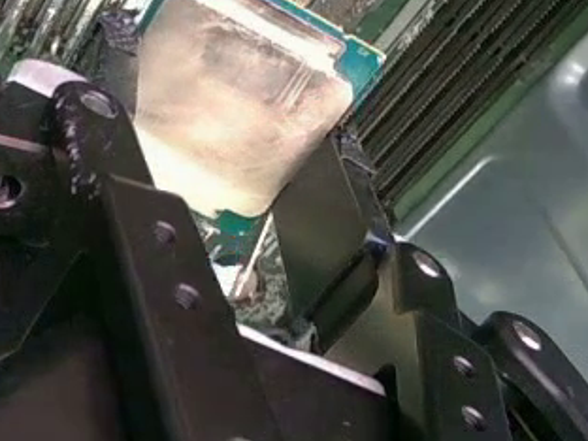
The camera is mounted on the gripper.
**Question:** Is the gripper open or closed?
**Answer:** At least partly open

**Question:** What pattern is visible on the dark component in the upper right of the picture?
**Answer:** It has a series of long, parallel, diagonal lines.

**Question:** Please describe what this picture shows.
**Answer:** The picture shows dark gripper parts in the foreground, with a shiny metal-topped component with green edges near them and computer hardware in the background.

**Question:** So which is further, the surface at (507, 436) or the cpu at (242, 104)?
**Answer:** The cpu at (242, 104)

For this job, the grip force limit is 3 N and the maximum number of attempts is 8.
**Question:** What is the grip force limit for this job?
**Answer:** 3 N

